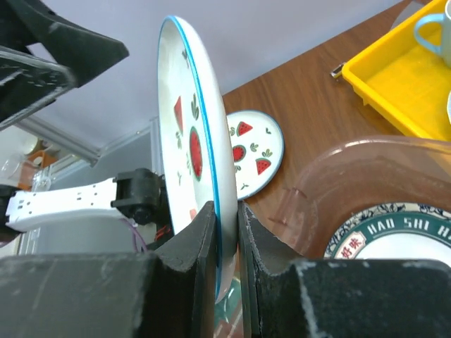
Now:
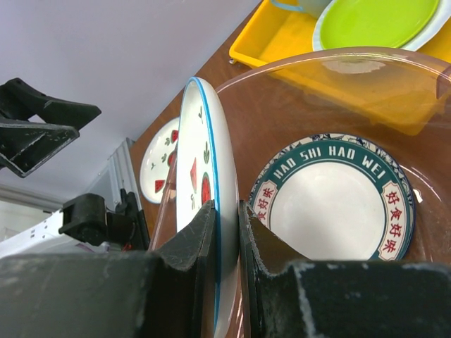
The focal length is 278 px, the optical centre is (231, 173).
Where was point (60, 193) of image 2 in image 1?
[89, 139]
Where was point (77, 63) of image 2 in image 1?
[163, 16]
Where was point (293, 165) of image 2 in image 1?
[391, 226]
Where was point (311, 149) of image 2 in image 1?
[418, 220]
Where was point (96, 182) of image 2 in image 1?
[133, 139]
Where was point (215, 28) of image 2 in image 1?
[319, 24]
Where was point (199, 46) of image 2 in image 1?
[294, 37]
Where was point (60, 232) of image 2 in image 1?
[113, 205]
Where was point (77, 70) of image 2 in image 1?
[160, 24]
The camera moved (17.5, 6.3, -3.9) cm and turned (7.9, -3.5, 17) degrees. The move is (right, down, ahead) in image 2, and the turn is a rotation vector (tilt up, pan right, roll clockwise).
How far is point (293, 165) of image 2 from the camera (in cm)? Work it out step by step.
Same point in image 1: (391, 226)
Lens distortion: small
Without the rotation = (391, 226) rotated by (-7.9, 3.5, -17) degrees = (434, 214)
Disparity in x = 434 - 293 = 141 px
Pixels from centre = 434 - 231 = 203 px
Depth = (focal length · move right - pixels from centre · move ahead) / disparity = (278 · 17.5 - 203 · (-3.9)) / 141 = (4865 - (-791.7)) / 141 = 5656.7 / 141 = 40.1 cm
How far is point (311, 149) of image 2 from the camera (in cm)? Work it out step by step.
Same point in image 1: (418, 220)
Lens distortion: small
Without the rotation = (418, 220) rotated by (-7.9, 3.5, -17) degrees = (460, 199)
Disparity in x = 460 - 311 = 149 px
Pixels from centre = 460 - 231 = 229 px
Depth = (focal length · move right - pixels from centre · move ahead) / disparity = (278 · 17.5 - 229 · (-3.9)) / 149 = (4865 - (-893.1)) / 149 = 5758.1 / 149 = 38.6 cm
